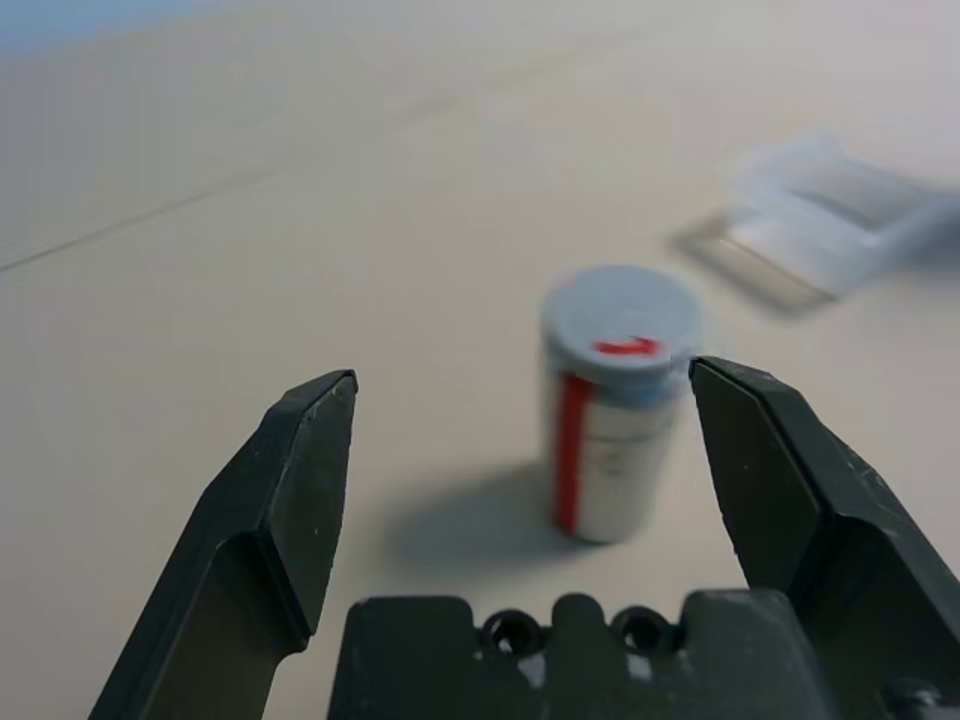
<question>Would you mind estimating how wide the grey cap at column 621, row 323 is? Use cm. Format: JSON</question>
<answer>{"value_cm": 4.8}</answer>
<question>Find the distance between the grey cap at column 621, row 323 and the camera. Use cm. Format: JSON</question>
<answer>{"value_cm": 17.9}</answer>
